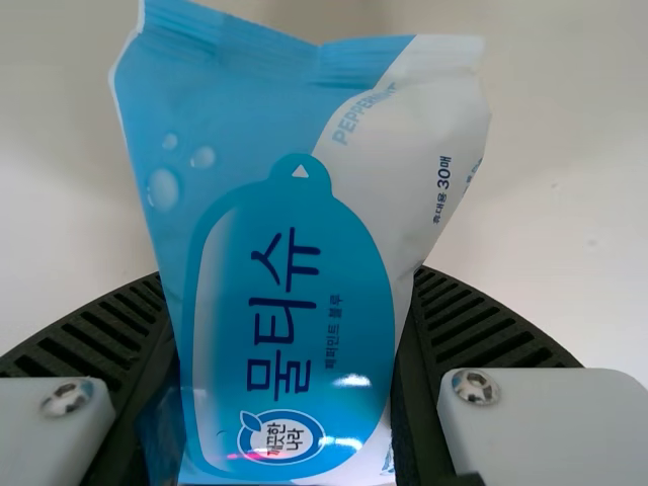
The distance from the camera to the spot at (565, 302) is 184 millimetres.
Between the spot at (192, 449) and the spot at (584, 35), the lens is nearest to the spot at (192, 449).
The spot at (642, 300) has a depth from the camera of 188 millimetres.
Between the spot at (426, 399) and the spot at (265, 437), the distance is 38 millimetres.
The distance from the spot at (525, 280) to the spot at (642, 300) is 64 millimetres.
In the comparison between the spot at (265, 437) and the spot at (525, 280), the closer to the camera is the spot at (265, 437).
